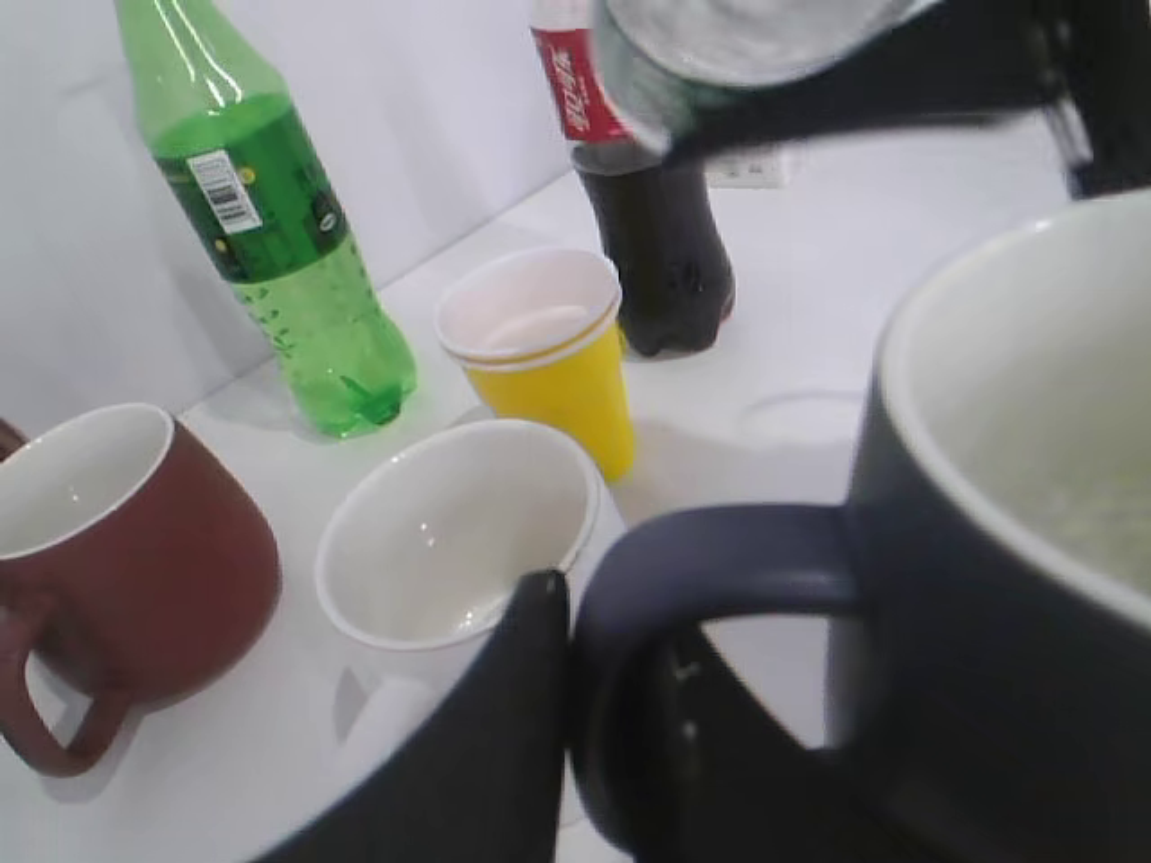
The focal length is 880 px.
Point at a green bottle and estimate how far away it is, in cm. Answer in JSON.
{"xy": [218, 121], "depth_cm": 34.8}
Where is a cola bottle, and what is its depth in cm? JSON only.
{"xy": [653, 207], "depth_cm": 37.2}
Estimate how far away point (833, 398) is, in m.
0.367
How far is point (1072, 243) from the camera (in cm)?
11.2
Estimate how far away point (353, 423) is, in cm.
43.3
